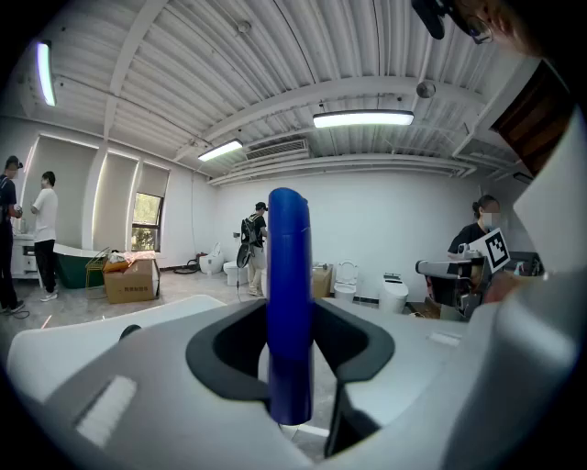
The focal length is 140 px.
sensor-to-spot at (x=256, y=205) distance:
2.61 m.
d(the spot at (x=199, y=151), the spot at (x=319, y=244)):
3.39 m.
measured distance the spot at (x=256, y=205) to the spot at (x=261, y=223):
0.44 m.
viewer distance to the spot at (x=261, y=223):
2.43 m.
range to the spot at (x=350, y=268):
2.28 m.
